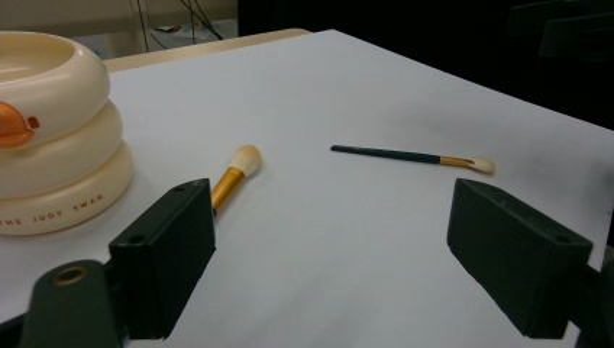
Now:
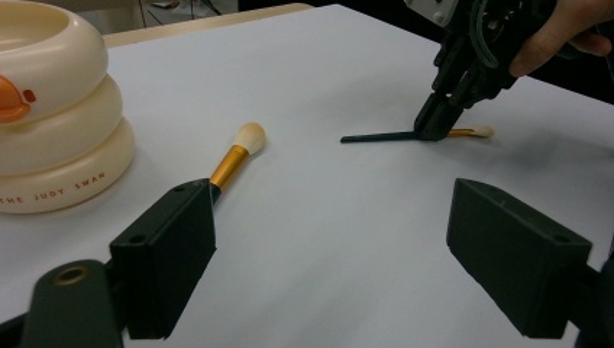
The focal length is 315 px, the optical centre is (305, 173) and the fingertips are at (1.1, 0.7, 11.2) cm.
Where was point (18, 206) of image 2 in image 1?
[16, 228]
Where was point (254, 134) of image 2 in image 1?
[250, 156]
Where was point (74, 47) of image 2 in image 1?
[78, 75]
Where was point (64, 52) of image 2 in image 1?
[69, 81]
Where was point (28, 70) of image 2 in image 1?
[33, 98]
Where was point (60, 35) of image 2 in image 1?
[65, 65]
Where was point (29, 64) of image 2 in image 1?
[35, 92]
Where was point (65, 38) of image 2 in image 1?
[70, 67]
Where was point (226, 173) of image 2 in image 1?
[222, 194]
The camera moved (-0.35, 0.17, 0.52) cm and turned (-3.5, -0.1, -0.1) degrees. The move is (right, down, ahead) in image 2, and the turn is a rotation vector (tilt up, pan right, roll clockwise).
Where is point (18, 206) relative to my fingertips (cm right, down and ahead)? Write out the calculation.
Match in image 1: (16, 228)
Lens distortion: small
Corrected for the turn = (16, 228) rotated by (3.5, 0.1, 0.1) degrees = (19, 208)
Shift in y = 208 - 206 = 2 px, too small to triangulate
Depth by eye ≈ 18.2 cm
Right of the camera ≈ -16.8 cm
Down from the camera ≈ 1.9 cm
Offset = (right, down, depth) - fingertips = (-16.8, 1.9, 18.2) - (1.1, 0.7, 11.2) = (-17.9, 1.2, 7.0) cm
Between the fingers? no
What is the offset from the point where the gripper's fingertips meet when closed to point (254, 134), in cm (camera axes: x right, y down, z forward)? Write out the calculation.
Match in image 1: (250, 156)
Lens distortion: small
Corrected for the turn = (250, 156) rotated by (3.5, 0.1, 0.1) degrees = (250, 137)
Shift in x = 250 - 254 = -4 px, too small to triangulate
Depth by eye ≈ 25.9 cm
Right of the camera = (x - centre x) · depth / focal length = (254 - 305) · 25.9 / 315 = -4.2 cm
Down from the camera = (y - centre y) · depth / focal length = (134 - 173) · 25.9 / 315 = -3.2 cm
Offset = (right, down, depth) - fingertips = (-4.2, -3.2, 25.9) - (1.1, 0.7, 11.2) = (-5.3, -3.9, 14.7) cm
Between the fingers? no
